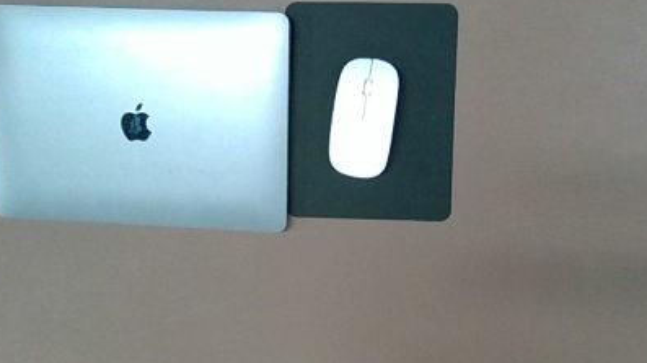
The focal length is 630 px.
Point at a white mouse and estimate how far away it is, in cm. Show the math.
Position in the image: (367, 88)
Edge pixels: (355, 176), (371, 59)
Size in pixels = √((371 − 355)² + (176 − 59)²) = 118 px
Real size ≈ 11.1 cm
Distance from the camera = focal length × real size / size in pixels = 630 × 11.1 / 118 = 59.3 cm
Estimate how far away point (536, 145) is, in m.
0.607
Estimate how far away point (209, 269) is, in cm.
64.3
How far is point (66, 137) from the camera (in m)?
0.623
